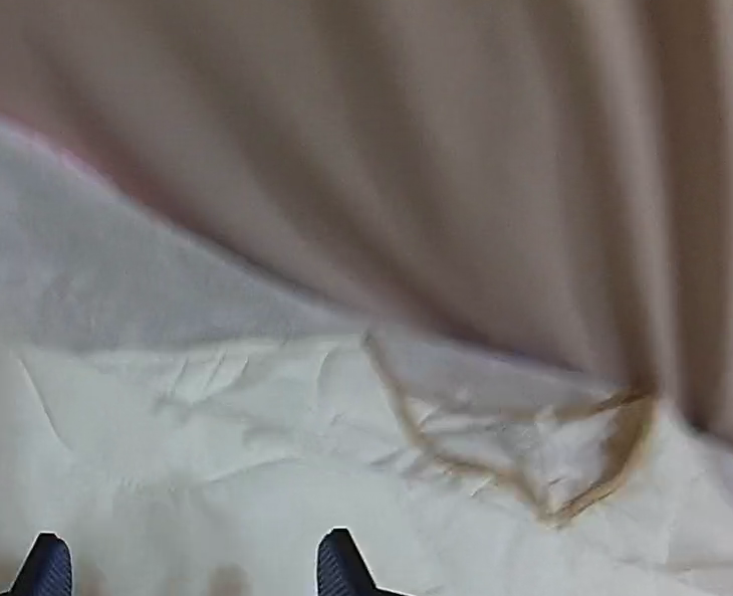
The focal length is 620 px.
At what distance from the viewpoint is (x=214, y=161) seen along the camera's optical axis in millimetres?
303

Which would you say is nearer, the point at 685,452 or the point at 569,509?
the point at 569,509

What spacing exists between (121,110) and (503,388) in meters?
0.263

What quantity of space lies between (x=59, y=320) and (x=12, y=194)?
6.7 cm

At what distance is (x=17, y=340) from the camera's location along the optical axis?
23.3cm

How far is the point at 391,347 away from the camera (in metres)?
0.356

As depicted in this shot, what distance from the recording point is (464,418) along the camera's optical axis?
0.336m

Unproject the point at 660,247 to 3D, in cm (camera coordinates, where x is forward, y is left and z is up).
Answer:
(32.6, -17.0, 3.3)

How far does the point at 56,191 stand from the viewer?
0.270m

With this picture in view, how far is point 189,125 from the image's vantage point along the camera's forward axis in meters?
0.289

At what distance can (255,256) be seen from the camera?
0.340m

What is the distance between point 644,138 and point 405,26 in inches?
5.03

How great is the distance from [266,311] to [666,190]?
229mm

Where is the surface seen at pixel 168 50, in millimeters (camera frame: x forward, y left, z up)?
(263, 85, 118)

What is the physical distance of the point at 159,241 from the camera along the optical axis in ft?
0.994

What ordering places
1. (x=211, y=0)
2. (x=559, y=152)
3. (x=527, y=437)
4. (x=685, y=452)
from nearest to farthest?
(x=211, y=0), (x=559, y=152), (x=527, y=437), (x=685, y=452)

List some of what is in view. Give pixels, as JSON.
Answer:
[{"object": "cream quilted jacket", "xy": [292, 585]}]

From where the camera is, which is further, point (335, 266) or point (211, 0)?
point (335, 266)
